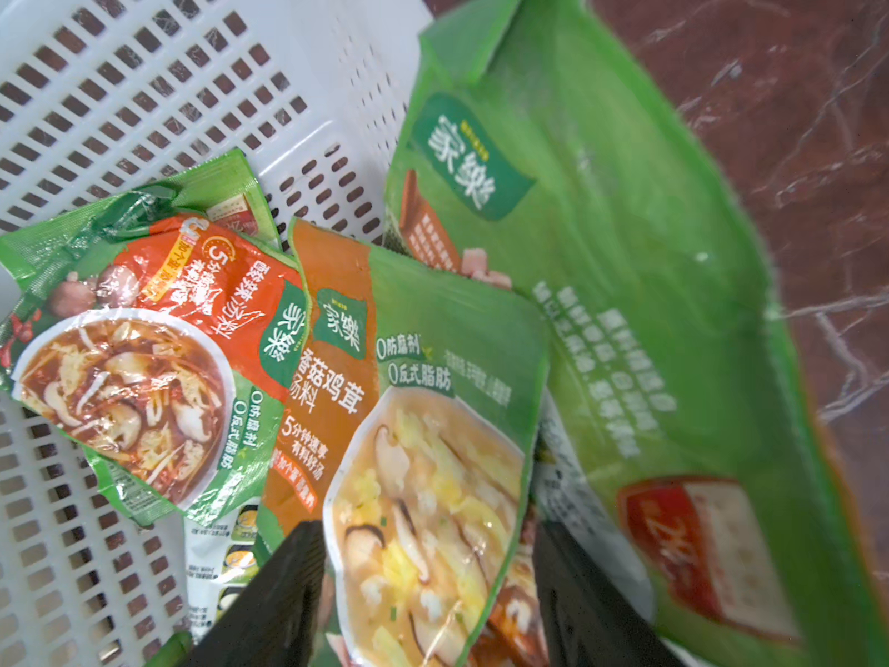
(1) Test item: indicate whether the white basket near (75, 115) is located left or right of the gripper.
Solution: left
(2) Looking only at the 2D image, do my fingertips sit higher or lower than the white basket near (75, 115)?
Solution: lower
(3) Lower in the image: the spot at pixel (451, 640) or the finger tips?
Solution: the spot at pixel (451, 640)
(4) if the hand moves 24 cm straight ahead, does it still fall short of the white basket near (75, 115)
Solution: no
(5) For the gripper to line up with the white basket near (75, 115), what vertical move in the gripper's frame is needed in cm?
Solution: up: 9.2 cm
